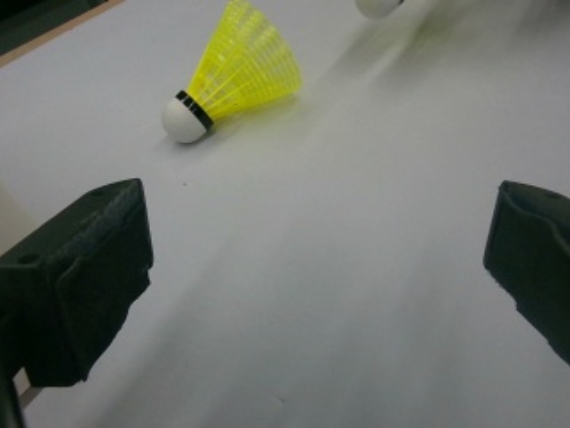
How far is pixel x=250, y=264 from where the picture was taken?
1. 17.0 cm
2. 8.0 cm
1
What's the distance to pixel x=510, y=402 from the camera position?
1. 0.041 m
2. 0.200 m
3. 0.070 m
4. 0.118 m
4
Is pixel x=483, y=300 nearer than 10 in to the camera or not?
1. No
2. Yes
2
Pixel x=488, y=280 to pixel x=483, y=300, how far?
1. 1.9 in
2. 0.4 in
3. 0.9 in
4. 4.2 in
2
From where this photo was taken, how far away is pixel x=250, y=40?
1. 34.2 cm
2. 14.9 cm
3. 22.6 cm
3
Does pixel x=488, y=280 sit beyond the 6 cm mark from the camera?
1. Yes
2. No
1
